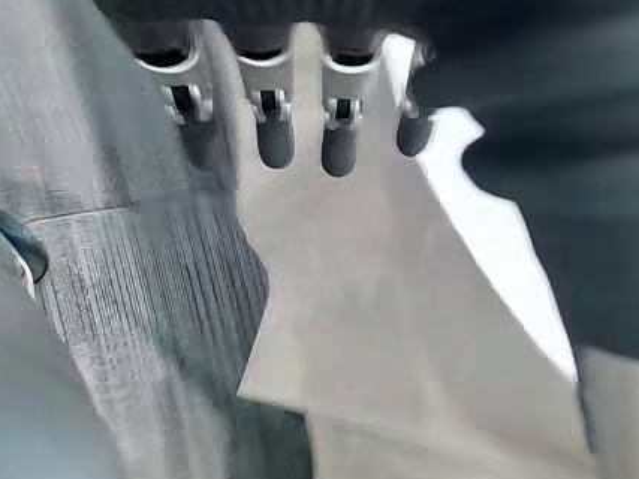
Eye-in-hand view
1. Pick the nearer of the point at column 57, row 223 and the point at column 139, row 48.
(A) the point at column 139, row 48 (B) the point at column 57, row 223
(A)
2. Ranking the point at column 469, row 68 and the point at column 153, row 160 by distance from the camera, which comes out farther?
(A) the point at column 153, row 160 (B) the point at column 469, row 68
(A)
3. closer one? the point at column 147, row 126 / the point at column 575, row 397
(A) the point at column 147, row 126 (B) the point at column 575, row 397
(B)
